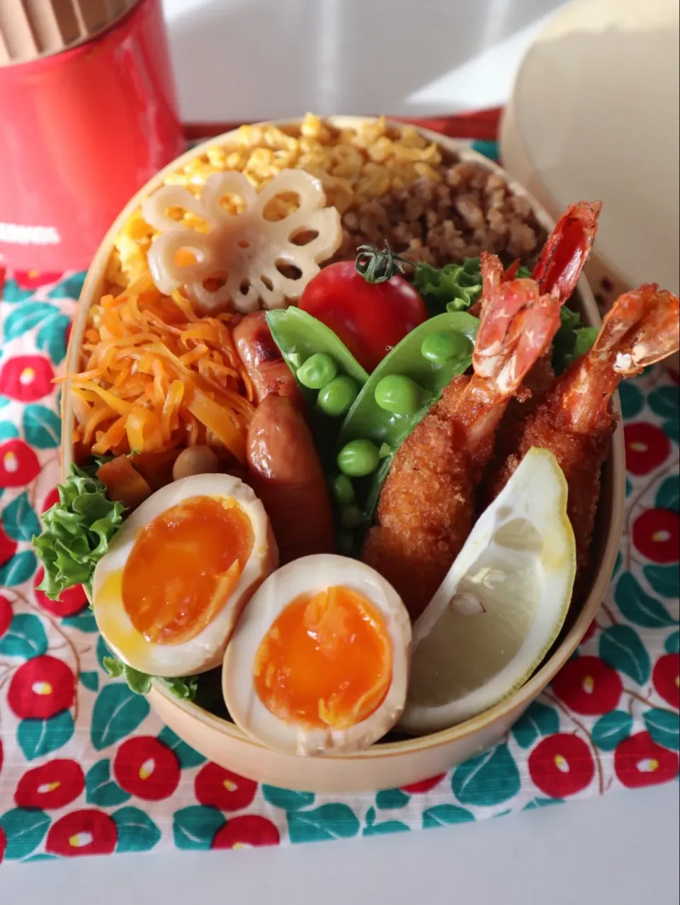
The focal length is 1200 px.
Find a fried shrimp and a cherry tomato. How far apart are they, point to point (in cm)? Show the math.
Fried shrimp: at (455, 447), depth ~ 27.1 cm
Cherry tomato: at (363, 309), depth ~ 29.2 cm
Difference in the image plane ~ 3.9 cm
Depth difference = 29.2 - 27.1 = 2.1 cm
Straight-line distance = sqrt(difference in the image plane**2 + depth difference**2) = sqrt(3.9**2 + 2.1**2) = 4.4 cm
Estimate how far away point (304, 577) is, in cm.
24.8
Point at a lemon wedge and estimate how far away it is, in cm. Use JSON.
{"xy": [494, 602], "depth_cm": 26.3}
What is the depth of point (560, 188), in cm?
35.9
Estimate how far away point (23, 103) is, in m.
0.295
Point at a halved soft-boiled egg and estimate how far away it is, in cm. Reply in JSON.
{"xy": [183, 573], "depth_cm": 25.1}
